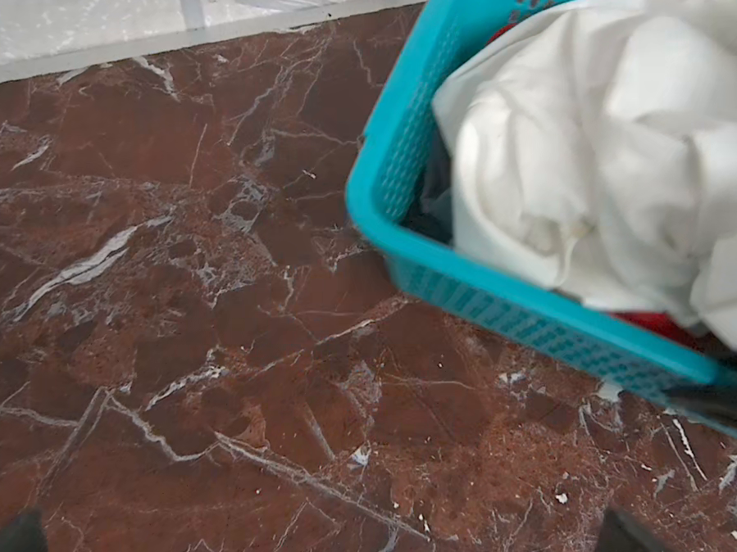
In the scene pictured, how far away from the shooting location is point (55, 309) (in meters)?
0.37

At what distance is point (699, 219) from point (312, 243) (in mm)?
242

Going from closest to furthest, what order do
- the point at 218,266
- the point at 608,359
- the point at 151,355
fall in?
the point at 608,359 < the point at 151,355 < the point at 218,266

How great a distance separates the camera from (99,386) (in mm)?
350

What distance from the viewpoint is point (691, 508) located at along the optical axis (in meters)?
0.36

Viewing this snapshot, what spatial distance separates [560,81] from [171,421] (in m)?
0.30

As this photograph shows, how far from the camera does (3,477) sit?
0.32 metres

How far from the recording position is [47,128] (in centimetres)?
42.5

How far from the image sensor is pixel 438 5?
0.35 meters

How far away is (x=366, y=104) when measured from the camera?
47.0 cm

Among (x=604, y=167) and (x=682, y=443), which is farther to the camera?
(x=682, y=443)

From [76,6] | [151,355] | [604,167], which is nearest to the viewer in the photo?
[604,167]

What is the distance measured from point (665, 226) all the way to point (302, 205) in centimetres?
24.5

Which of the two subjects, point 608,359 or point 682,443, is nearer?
point 608,359

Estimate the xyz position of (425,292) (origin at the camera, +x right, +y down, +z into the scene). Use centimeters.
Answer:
(3.7, 0.9, 37.9)

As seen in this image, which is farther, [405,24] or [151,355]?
[405,24]

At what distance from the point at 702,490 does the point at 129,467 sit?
353 mm

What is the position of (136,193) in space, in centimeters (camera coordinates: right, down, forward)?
(-18.1, -6.0, 41.0)

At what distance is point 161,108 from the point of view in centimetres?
44.5

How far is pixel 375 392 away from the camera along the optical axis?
37.0cm

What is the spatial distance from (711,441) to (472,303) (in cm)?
17.6

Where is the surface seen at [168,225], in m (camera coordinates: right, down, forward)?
(-0.152, -0.036, 0.402)

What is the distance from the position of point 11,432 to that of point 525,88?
36.2cm
